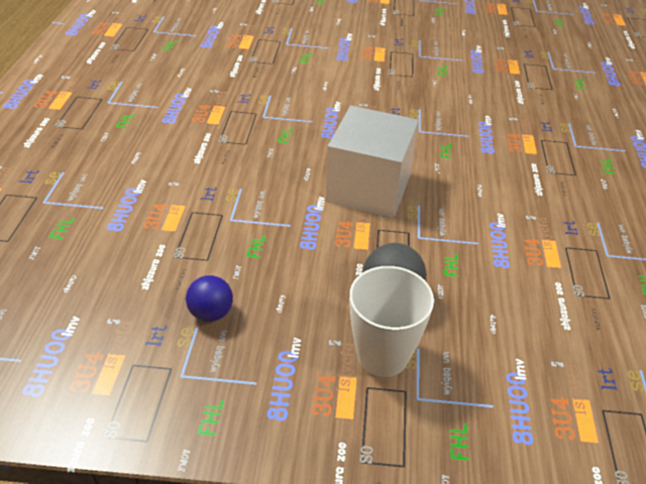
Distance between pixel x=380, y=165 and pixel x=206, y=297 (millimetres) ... 215 mm
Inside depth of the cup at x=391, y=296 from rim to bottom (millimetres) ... 71 mm
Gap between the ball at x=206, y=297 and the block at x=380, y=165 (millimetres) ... 164 mm
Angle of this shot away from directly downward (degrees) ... 46 degrees
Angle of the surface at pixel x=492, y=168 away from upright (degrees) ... 90 degrees
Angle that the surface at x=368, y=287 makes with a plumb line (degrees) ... 6 degrees
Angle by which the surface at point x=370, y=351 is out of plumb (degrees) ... 9 degrees
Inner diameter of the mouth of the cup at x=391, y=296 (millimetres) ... 61 mm
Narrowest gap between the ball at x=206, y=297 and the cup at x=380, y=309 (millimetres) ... 107 mm
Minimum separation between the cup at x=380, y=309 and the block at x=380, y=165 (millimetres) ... 145 mm
